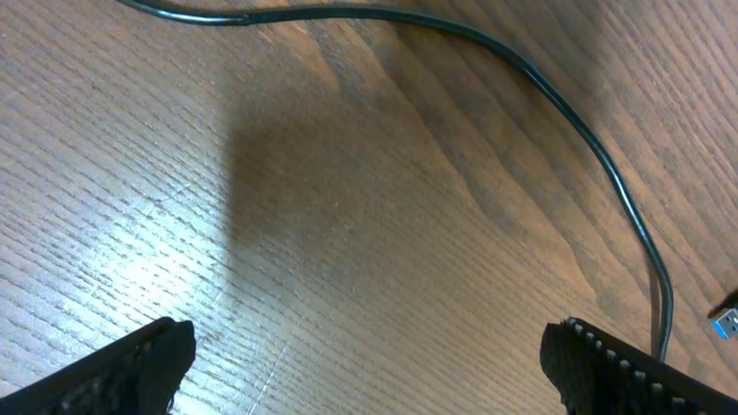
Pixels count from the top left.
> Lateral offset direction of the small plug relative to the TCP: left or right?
right
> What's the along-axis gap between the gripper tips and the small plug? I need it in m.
0.086 m
